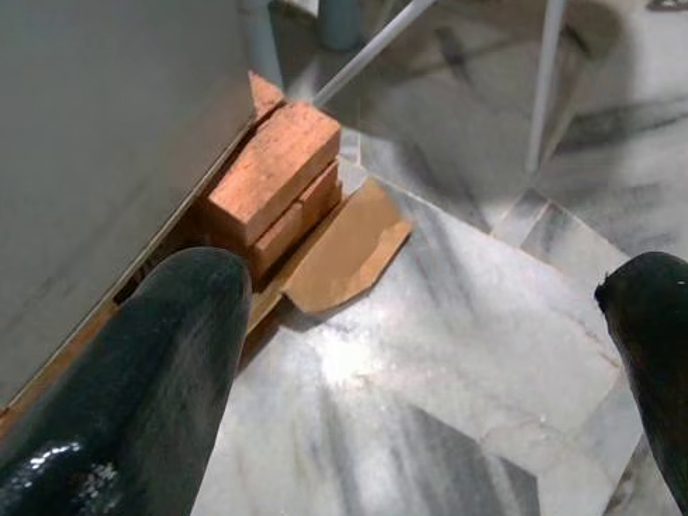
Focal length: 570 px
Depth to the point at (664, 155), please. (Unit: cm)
103.2
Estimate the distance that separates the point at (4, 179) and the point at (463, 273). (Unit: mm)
652
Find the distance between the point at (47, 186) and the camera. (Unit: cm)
46.8
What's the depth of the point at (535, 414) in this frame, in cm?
81.0
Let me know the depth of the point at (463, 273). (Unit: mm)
906
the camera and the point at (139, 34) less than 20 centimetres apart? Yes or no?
No
